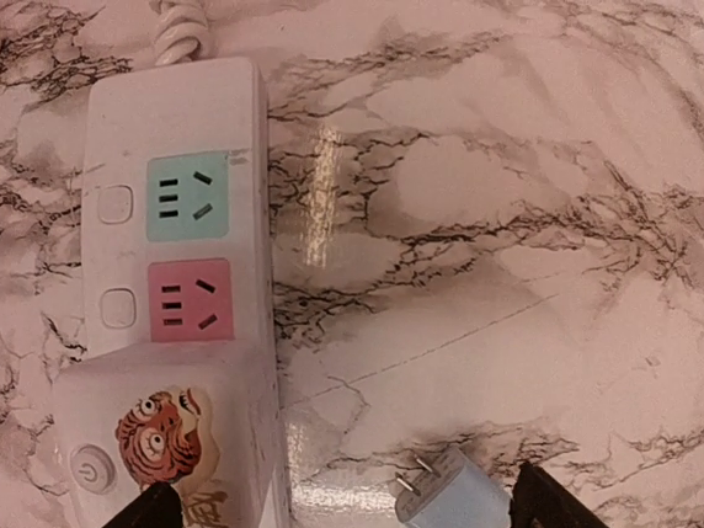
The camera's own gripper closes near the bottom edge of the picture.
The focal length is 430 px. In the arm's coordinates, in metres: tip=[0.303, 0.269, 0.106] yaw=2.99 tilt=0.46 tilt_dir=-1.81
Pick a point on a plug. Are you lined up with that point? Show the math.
Plug: at (451, 505)
Spot straight below the gripper: (329, 407)
Gap right in the picture ~ 0.052 m
Gap up in the picture ~ -0.041 m
Picture right, in the arm's axes = (cos(yaw), sin(yaw)) = (cos(2.99), sin(2.99)) = (-0.989, 0.151)
Picture up, in the arm's axes = (-sin(yaw), cos(yaw)) = (-0.151, -0.989)
Move = gap right * picture right + gap up * picture up = 0.052 * (-0.989, 0.151) + (-0.041) * (-0.151, -0.989) = (-0.045, 0.048) m
Goal = tip + move = (0.303, 0.269) + (-0.045, 0.048) = (0.258, 0.317) m
Length of the move = sqrt((-0.045)**2 + 0.048**2) = 0.066 m
Lined up (within 0.02 m)? 0.066 >= 0.02, so no
